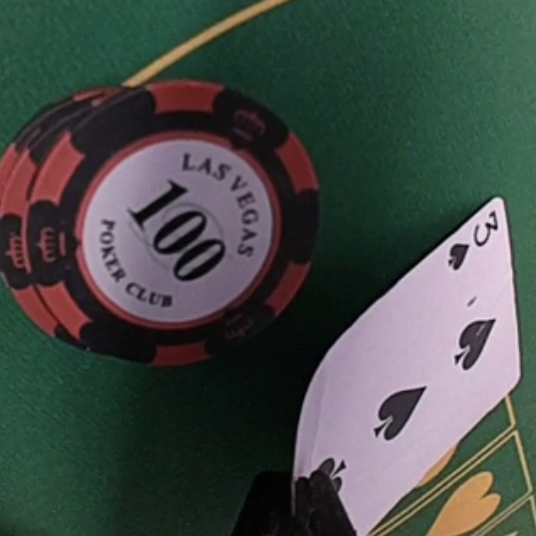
Question: Working up from the photo's lower edge, would the chip at pixel x=175, y=205 be met later than the card at pixel x=426, y=362? Return JSON.
Answer: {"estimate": "yes"}

Question: If you cut out the chip at pixel x=175, y=205 and the card at pixel x=426, y=362 and pasted them in a row keeping their left-to-right order, which would be leftmost, the chip at pixel x=175, y=205 or the card at pixel x=426, y=362? Return JSON.
Answer: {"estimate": "the chip"}

Question: Sliding a ruler held flat across the picture from its top edge downward, which of the card at pixel x=426, y=362 or the chip at pixel x=175, y=205 does the ruler reach first? Return JSON.
Answer: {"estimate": "the chip"}

Question: Someone meant to say 'the left one' of the chip at pixel x=175, y=205 and the card at pixel x=426, y=362, as the camera sees them, but said 'the right one' by mistake. Which did they intend, the chip at pixel x=175, y=205 or the card at pixel x=426, y=362? Return JSON.
Answer: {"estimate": "the chip"}

Question: If a lamp at the camera lit two equally pale objects, which would get less light, the card at pixel x=426, y=362 or the chip at pixel x=175, y=205? Return JSON.
Answer: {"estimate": "the card"}

Question: To bring the camera into contact with one of the card at pixel x=426, y=362 or the chip at pixel x=175, y=205, which needs less travel? Return JSON.
Answer: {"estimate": "the chip"}

